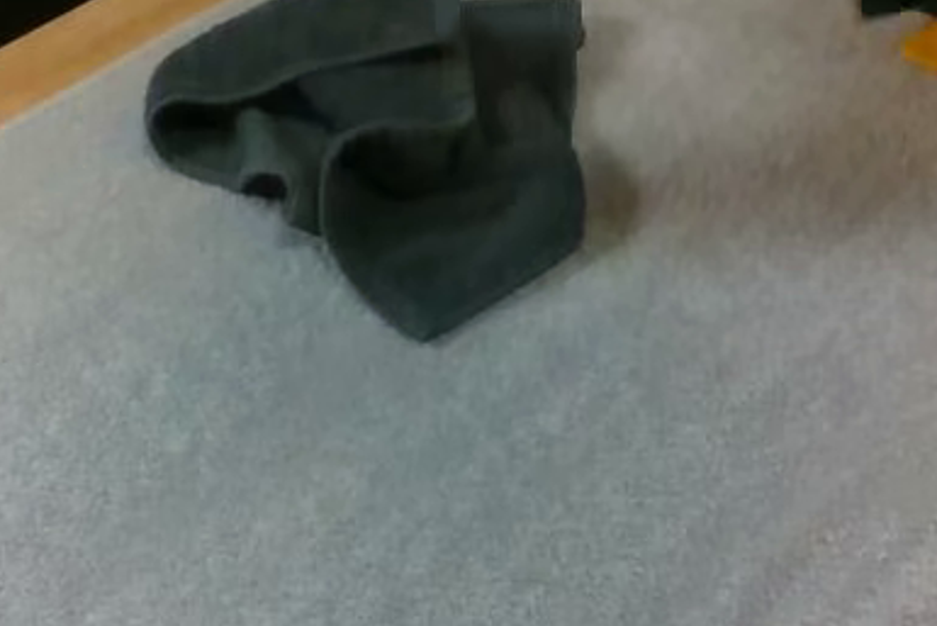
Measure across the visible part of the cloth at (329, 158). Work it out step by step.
Actual size ≈ 17.6 cm
Edge pixels: (166, 158), (578, 158)
Apparent size = 578 - 166 = 412 px
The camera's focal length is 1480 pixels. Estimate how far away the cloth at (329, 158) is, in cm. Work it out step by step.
Depth = focal length × actual size / apparent size = 1480 × 17.6 / 412 = 63.2 cm
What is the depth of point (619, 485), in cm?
52.4
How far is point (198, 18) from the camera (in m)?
0.718
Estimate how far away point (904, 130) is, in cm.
64.2
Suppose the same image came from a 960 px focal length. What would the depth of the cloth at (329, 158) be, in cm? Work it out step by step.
Depth = focal length × actual size / apparent size = 960 × 17.6 / 412 = 41.0 cm
